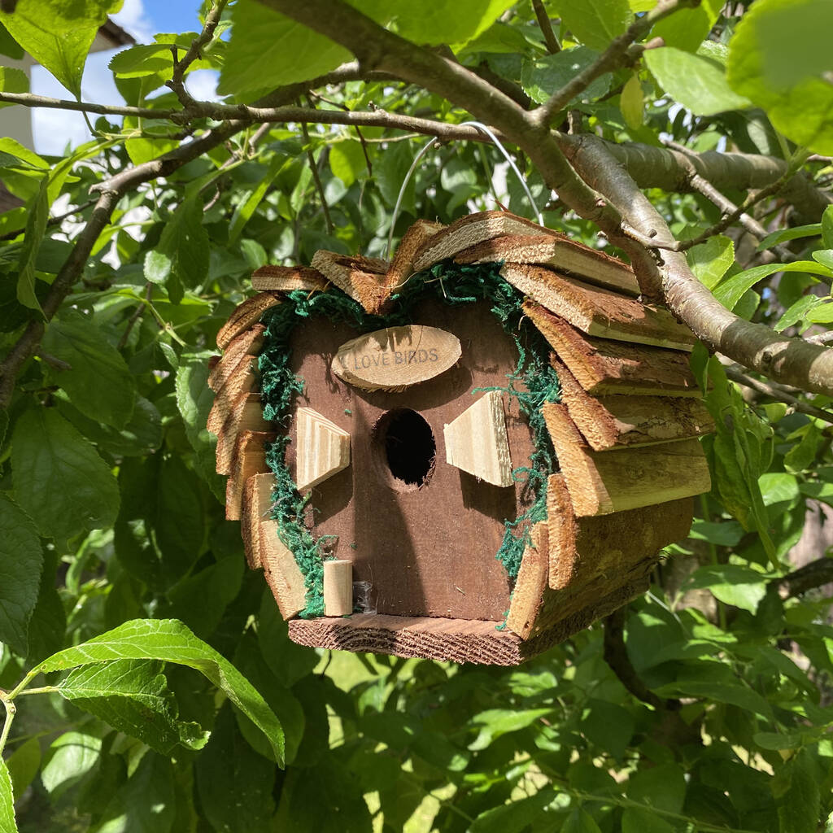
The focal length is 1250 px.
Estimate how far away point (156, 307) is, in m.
0.676
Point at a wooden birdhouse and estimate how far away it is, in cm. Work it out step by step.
Pixel: (458, 441)
Opposite edges: (216, 457), (708, 424)
Apparent size = √((708 - 216)² + (457 - 424)²) = 493 px
Real size ≈ 20.3 cm
Depth = focal length · real size / apparent size = 1250 · 20.3 / 493 = 51.5 cm
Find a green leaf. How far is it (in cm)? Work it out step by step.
Pixel: (177, 652)
Opposite edges: (61, 651), (282, 730)
Apparent size = √((282 - 61)² + (730 - 651)²) = 235 px
Real size ≈ 8.1 cm
Depth = focal length · real size / apparent size = 1250 · 8.1 / 235 = 43.1 cm
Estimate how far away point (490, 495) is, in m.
0.512
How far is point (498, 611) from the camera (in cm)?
50.9
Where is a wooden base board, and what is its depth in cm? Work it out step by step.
Pixel: (449, 633)
Opposite edges: (294, 640), (647, 588)
Apparent size = √((647 - 294)² + (640 - 588)²) = 357 px
Real size ≈ 14.6 cm
Depth = focal length · real size / apparent size = 1250 · 14.6 / 357 = 51.1 cm
